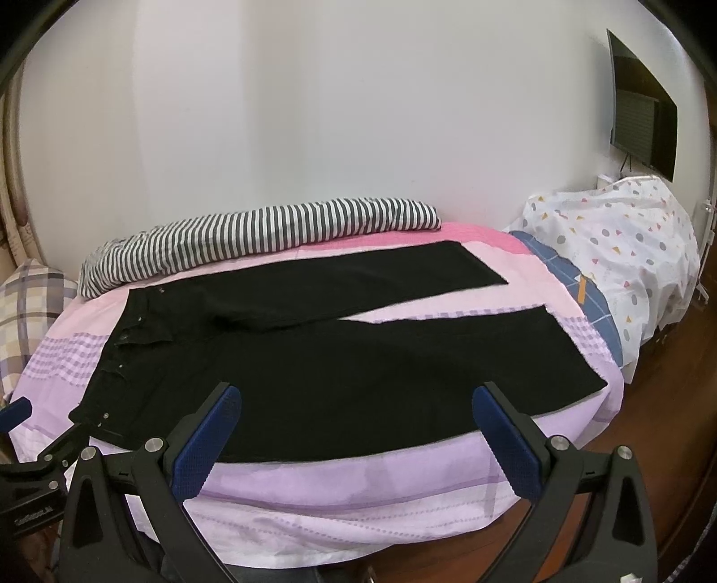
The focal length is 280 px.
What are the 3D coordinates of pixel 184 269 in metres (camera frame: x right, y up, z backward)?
(-0.396, 0.078, -0.543)

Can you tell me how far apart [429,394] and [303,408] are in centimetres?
13.7

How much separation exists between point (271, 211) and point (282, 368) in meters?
0.407

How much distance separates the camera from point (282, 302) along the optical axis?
1.448 ft

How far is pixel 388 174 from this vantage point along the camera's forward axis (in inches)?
26.27

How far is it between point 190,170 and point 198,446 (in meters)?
0.749

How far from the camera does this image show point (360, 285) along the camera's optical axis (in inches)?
18.51

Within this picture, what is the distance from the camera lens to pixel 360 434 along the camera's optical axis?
248 millimetres

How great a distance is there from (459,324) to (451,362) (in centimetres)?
7.9

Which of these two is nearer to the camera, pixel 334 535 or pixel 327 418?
pixel 334 535

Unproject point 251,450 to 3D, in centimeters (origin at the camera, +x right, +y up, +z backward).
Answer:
(-10.7, -14.9, -23.6)

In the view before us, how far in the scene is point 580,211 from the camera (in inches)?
25.19

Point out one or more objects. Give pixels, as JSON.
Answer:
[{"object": "dark screen", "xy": [641, 112]}, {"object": "dotted white cloth", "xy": [623, 251]}]

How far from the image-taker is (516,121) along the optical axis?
59.4 cm

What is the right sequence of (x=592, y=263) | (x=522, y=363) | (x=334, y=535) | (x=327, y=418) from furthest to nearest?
1. (x=592, y=263)
2. (x=522, y=363)
3. (x=327, y=418)
4. (x=334, y=535)

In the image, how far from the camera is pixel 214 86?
1.501 feet

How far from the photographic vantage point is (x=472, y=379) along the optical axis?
292 mm

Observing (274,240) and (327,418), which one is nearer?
(327,418)
